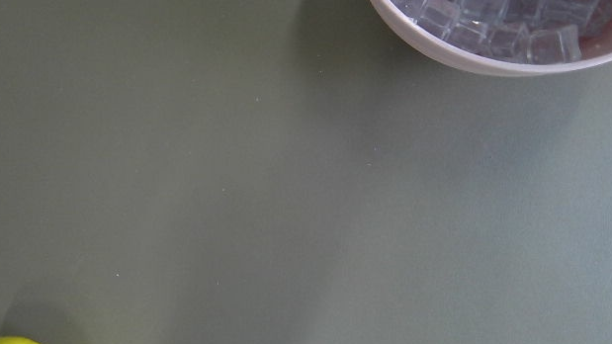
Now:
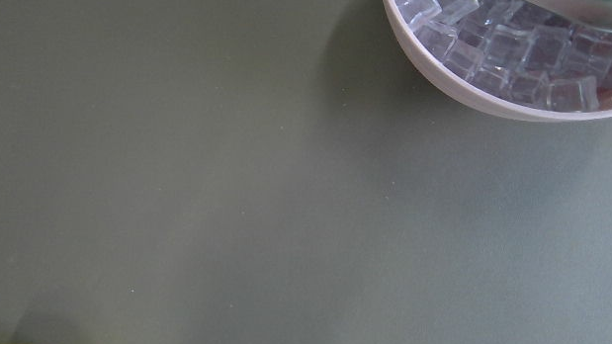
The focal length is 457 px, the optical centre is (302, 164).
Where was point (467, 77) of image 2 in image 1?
[443, 34]
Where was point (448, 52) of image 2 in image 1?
[422, 9]
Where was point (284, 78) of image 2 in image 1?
[256, 47]
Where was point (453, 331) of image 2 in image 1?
[442, 294]
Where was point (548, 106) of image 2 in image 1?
[529, 59]
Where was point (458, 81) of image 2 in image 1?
[433, 40]
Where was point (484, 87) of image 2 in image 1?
[462, 44]
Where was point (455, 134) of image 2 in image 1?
[436, 95]
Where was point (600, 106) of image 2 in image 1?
[583, 55]
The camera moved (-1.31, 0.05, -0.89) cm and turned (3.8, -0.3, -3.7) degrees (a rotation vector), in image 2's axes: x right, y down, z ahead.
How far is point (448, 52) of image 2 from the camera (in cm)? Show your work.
In image 1: (422, 9)
Lens distortion: small
Corrected for the turn = (422, 9) rotated by (-3.8, 0.3, 3.7) degrees = (431, 50)
Shift in x = 431 − 448 = -17 px
Pixels from centre = 431 − 302 = 129 px
Depth = (focal length × move right − pixels from centre × move ahead) ÷ shift = (457 × (-1.31) − 129 × (-0.89)) ÷ (-17) = (-598.67 − (-114.81)) ÷ (-17) = -483.86 ÷ (-17) = 28.5 cm
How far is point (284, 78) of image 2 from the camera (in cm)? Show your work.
In image 1: (256, 47)
Lens distortion: small
Corrected for the turn = (256, 47) rotated by (-3.8, 0.3, 3.7) degrees = (266, 76)
Shift in x = 266 − 284 = -18 px
Pixels from centre = 266 − 302 = -36 px
Depth = (focal length × move right − pixels from centre × move ahead) ÷ shift = (457 × (-1.31) − (-36) × (-0.89)) ÷ (-18) = (-598.67 − 32.04) ÷ (-18) = -630.71 ÷ (-18) = 35.0 cm
